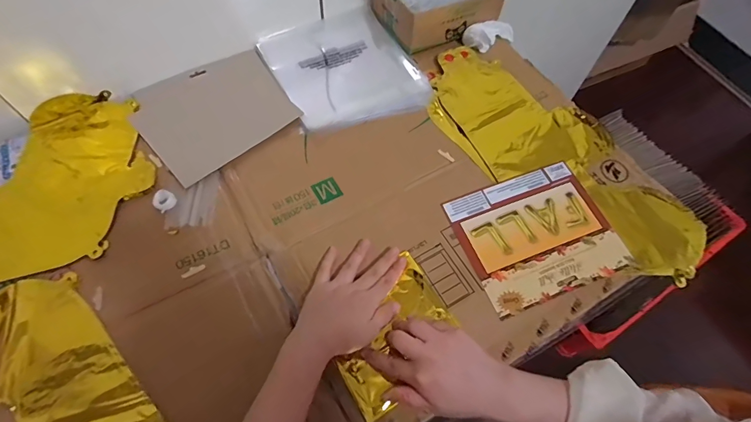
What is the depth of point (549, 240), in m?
0.510
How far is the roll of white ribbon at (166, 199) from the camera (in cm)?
50.9
